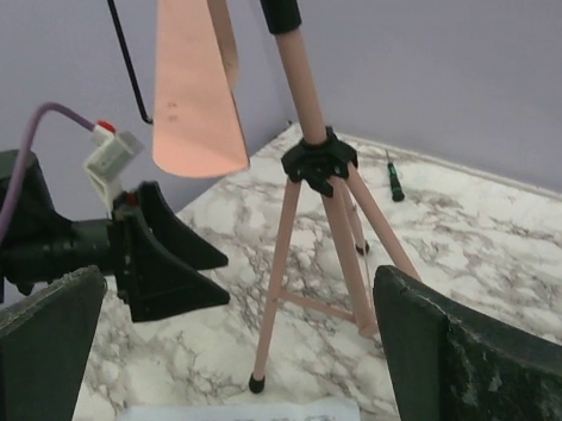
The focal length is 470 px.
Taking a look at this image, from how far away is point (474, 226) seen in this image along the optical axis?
2.212ft

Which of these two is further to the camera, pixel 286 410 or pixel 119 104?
pixel 119 104

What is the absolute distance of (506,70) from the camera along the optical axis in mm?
635

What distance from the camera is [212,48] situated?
0.821ft

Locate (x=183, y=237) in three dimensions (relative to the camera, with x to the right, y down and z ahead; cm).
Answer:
(-10.4, 2.9, 49.7)

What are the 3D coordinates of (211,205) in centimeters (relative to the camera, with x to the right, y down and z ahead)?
(-13.4, -1.0, 89.0)

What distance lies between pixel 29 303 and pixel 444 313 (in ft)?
0.306

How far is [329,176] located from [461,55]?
40.1 cm

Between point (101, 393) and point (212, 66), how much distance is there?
55.5 centimetres

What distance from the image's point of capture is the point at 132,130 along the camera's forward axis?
827mm

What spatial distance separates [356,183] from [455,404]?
31.0 cm

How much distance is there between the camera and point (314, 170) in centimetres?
38.5

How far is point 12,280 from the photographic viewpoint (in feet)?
1.325

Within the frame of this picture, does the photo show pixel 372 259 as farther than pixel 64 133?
No

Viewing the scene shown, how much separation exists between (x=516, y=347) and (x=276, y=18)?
29.3 centimetres

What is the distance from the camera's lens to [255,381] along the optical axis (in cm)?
55.5

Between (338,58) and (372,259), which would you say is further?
(338,58)

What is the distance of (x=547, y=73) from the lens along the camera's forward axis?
1.963 ft

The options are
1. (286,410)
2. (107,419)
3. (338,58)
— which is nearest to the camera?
(286,410)

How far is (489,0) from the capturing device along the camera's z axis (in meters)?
0.594

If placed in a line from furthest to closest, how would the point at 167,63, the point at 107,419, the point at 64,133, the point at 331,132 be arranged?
the point at 64,133 > the point at 107,419 > the point at 331,132 > the point at 167,63

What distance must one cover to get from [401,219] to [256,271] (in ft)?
0.775

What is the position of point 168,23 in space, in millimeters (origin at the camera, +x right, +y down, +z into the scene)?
(-72, -121, 296)
